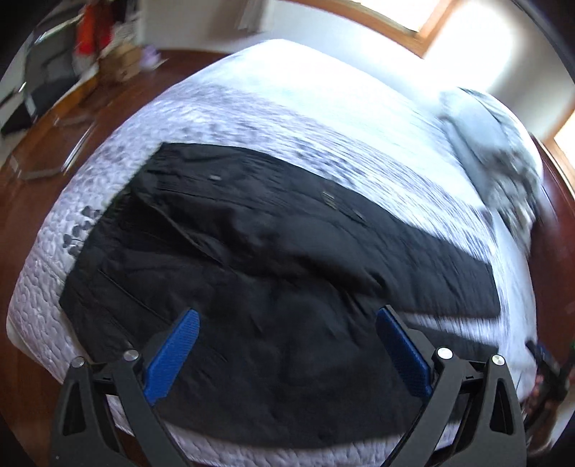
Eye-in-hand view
> distance from camera to the point at (304, 207)?
A) 0.321 m
B) 0.451 m
C) 0.163 m
D) 0.229 m
A) 0.321 m
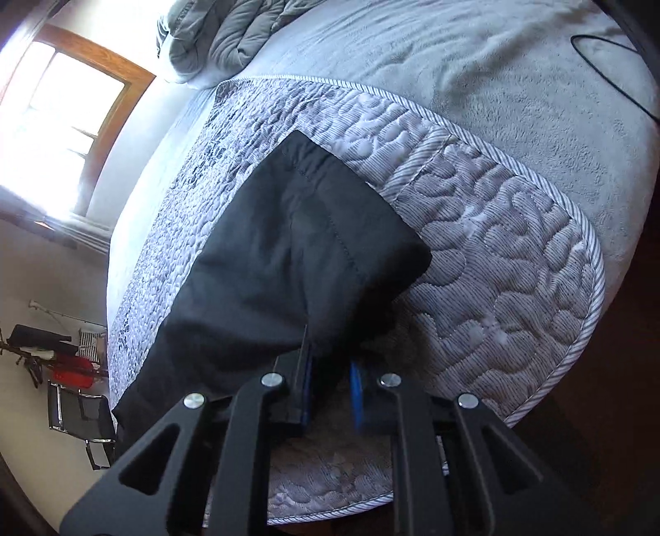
> distance from camera to the point at (534, 172)?
A) 0.069 m
B) 0.111 m
B) 0.111 m
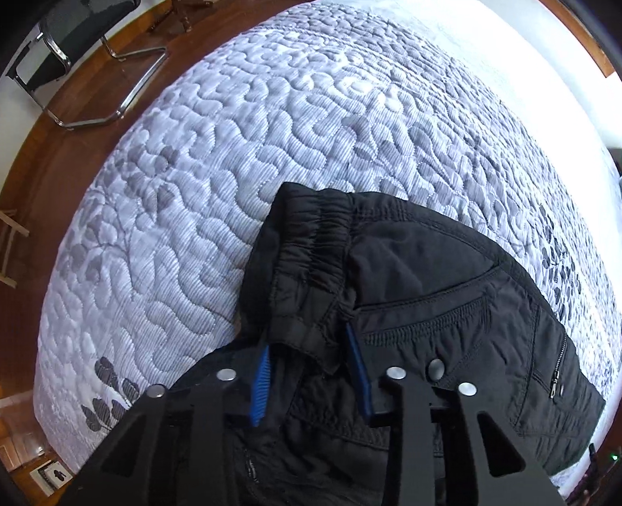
> distance from camera to the point at (359, 343)?
A) 0.162 m
B) 0.096 m
B) 0.096 m
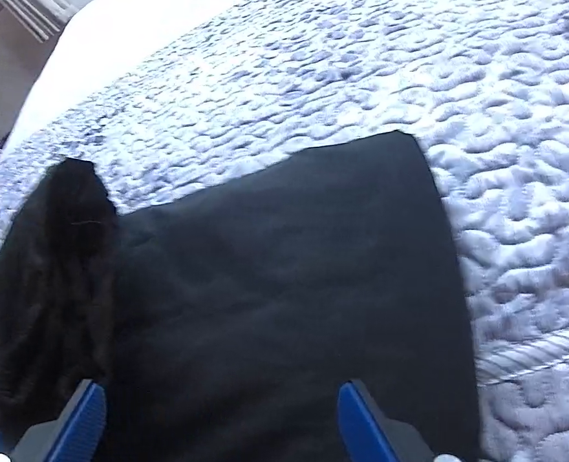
> distance from camera to the point at (386, 430)?
A) 0.054 m
B) 0.083 m
B) 0.083 m
